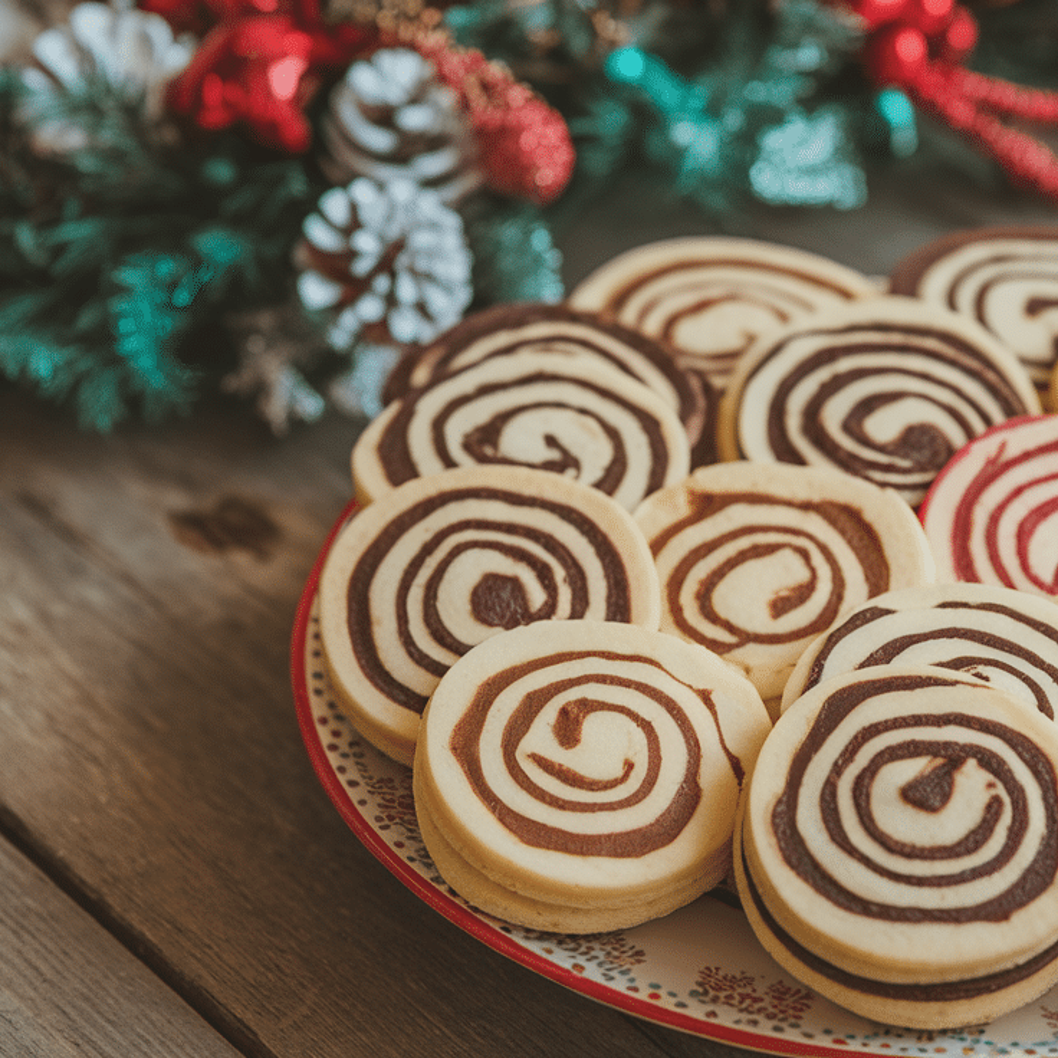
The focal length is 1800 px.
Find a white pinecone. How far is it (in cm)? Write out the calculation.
Location: (384, 265)
Opposite edges: (299, 243), (473, 288)
Apparent size = √((473 - 299)² + (288 - 243)²) = 180 px
True size ≈ 4.0 cm
Distance from the camera = focal length × true size / apparent size = 1800 × 4.0 / 180 = 40.0 cm
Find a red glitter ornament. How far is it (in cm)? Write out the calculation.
Location: (505, 121)
Opposite edges: (431, 32), (561, 191)
Apparent size = √((561 - 431)² + (191 - 32)²) = 205 px
True size ≈ 4.8 cm
Distance from the camera = focal length × true size / apparent size = 1800 × 4.8 / 205 = 42.1 cm
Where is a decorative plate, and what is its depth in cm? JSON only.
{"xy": [811, 1021], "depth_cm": 29.6}
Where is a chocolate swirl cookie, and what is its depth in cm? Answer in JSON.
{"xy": [920, 847], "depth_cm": 29.9}
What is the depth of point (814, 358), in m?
0.382
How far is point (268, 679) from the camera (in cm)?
38.2
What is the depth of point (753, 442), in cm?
37.1
